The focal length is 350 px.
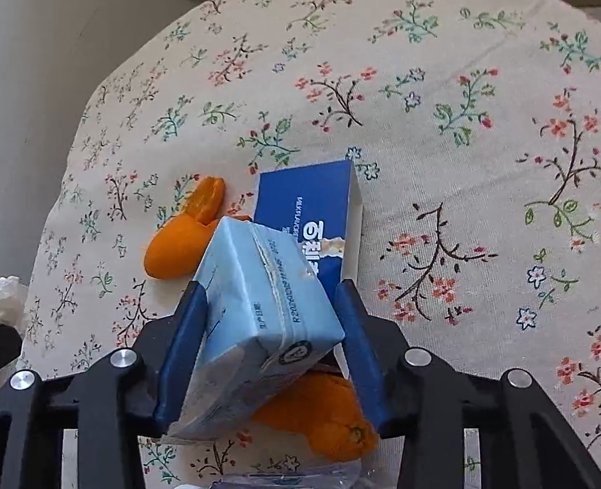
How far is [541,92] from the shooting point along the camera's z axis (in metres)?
0.142

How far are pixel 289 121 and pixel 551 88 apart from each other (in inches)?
6.18

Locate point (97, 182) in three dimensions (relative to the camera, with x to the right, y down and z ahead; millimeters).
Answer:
(-200, -57, 302)

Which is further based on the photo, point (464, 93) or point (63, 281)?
point (63, 281)

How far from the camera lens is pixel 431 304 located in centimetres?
14.7

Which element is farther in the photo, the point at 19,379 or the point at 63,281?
the point at 63,281

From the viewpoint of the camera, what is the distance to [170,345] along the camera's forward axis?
8.6 centimetres

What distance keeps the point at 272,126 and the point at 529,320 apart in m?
0.178

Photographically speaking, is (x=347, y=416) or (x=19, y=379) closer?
(x=19, y=379)

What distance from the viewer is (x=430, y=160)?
164 millimetres

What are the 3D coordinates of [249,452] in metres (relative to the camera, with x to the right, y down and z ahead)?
(-0.024, 0.113, 0.165)

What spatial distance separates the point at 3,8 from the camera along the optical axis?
13.62 inches

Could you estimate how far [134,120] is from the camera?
0.996 ft

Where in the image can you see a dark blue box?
[313,204]

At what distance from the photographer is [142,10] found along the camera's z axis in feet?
2.134

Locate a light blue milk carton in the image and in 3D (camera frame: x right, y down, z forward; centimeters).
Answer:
(261, 313), at (-1.1, 2.0, 9.9)

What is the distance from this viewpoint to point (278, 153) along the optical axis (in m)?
0.205

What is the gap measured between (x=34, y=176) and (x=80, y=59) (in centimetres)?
26.0

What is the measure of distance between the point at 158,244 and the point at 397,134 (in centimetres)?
15.7
